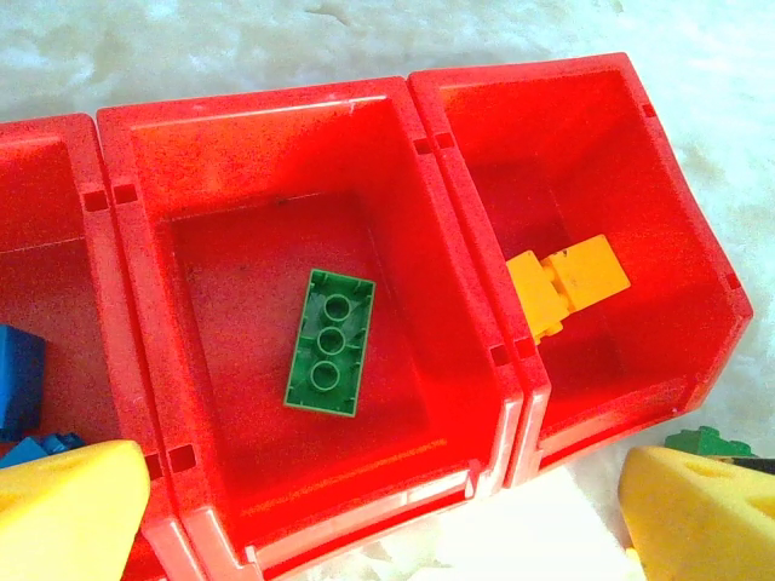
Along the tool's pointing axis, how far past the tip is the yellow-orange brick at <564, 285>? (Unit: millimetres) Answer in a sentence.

Along the gripper's pointing direction, the yellow-orange brick at <564, 285> lies ahead of the fingertips by 151 mm.

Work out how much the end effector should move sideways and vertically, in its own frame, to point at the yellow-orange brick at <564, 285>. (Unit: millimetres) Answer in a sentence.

To center the yellow-orange brick at <564, 285> on the tool axis, the gripper moves 92 mm to the right and 30 mm down.

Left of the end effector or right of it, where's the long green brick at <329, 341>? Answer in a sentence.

To line up with the long green brick at <329, 341>, the gripper must shift left.

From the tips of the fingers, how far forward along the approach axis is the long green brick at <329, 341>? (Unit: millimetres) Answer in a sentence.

The forward offset of the long green brick at <329, 341> from the gripper's fingertips along the gripper's pointing direction is 122 mm.

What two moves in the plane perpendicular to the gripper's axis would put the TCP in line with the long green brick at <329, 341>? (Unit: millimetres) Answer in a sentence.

To center the long green brick at <329, 341> on the tool axis, the gripper moves 25 mm to the left and 46 mm down.

